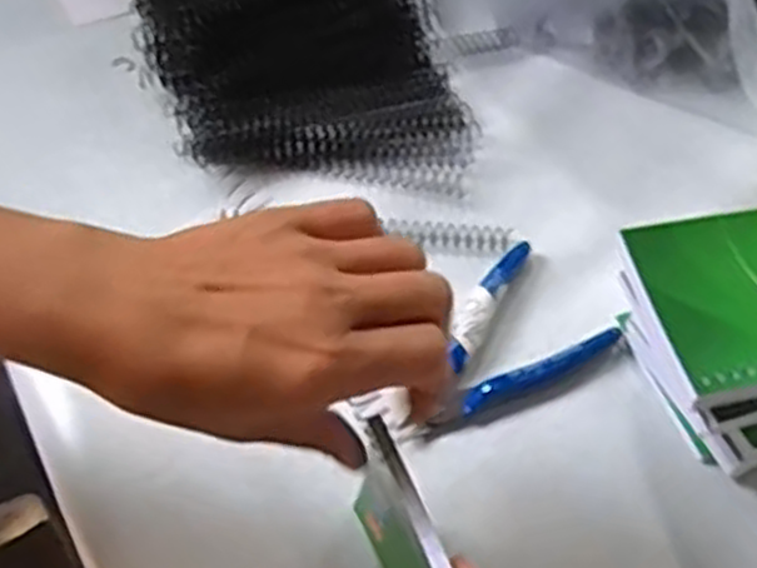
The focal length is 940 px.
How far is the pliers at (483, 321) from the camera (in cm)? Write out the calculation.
Opposite edges: (424, 432), (621, 329)
Real size across the view ~ 10.7 cm
Size in the image = sqrt((621 - 424)**2 + (432 - 329)**2) = 222 px
Depth = focal length * real size / size in the image = 940 * 10.7 / 222 = 45.3 cm
